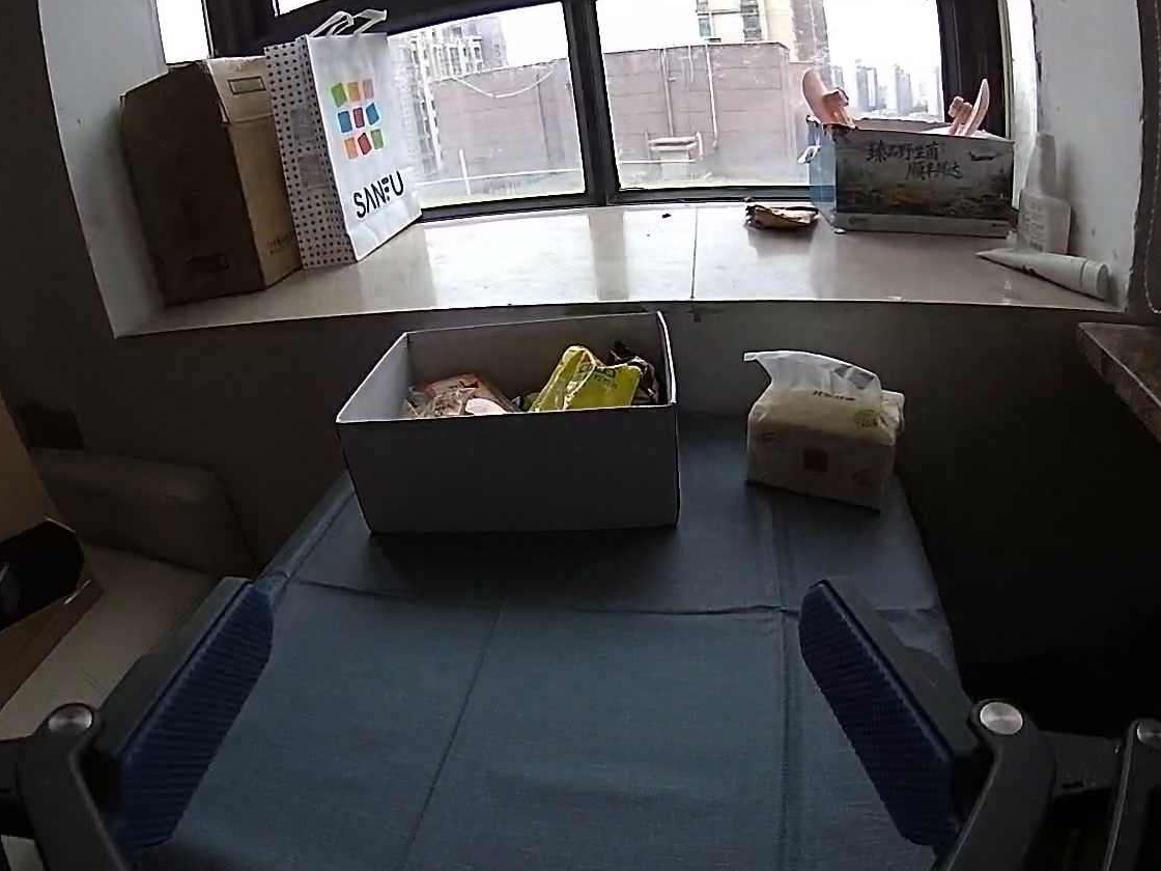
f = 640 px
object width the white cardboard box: 29 cm
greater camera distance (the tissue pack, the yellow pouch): the yellow pouch
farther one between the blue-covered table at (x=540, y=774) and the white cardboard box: the white cardboard box
